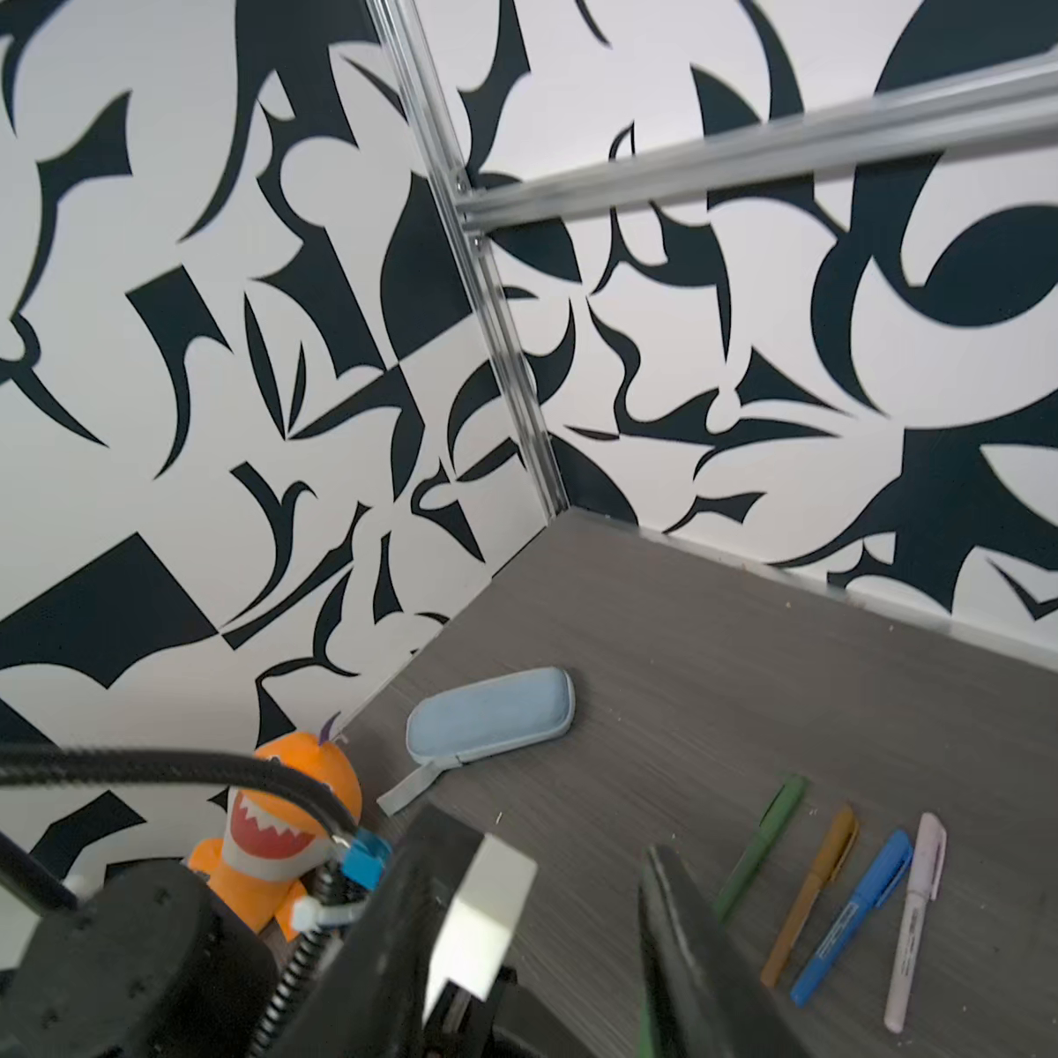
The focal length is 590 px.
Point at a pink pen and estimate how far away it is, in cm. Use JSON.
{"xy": [932, 835], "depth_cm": 43.0}
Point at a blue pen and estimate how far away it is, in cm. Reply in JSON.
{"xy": [885, 872], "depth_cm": 42.3}
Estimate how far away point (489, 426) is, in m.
0.84
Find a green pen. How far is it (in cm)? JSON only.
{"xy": [785, 802], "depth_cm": 48.3}
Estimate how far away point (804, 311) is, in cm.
51.7
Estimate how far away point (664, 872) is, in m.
0.08
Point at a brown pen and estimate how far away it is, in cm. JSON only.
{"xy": [844, 831], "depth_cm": 44.9}
